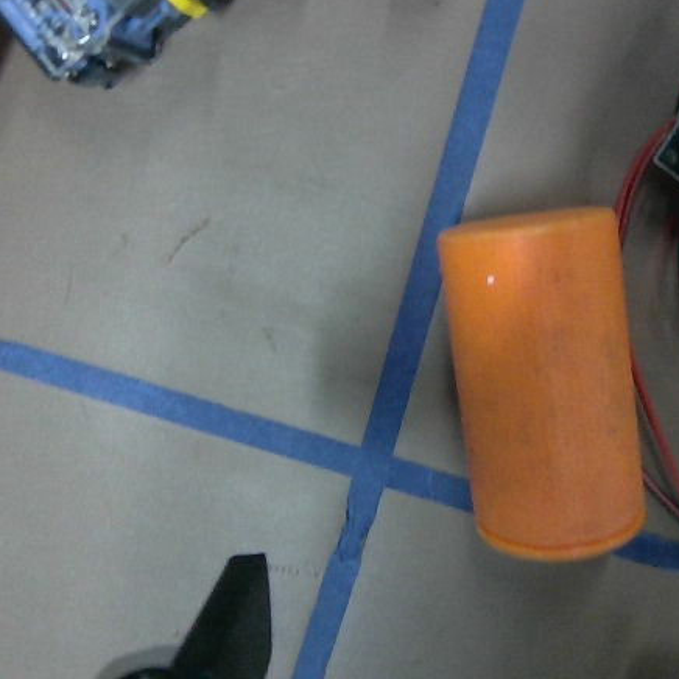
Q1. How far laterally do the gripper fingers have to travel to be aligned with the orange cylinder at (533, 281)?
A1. right by 1.2 centimetres

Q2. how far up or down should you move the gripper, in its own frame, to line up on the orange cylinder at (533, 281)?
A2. up by 6.2 centimetres

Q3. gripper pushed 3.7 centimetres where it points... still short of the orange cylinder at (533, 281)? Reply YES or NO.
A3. NO

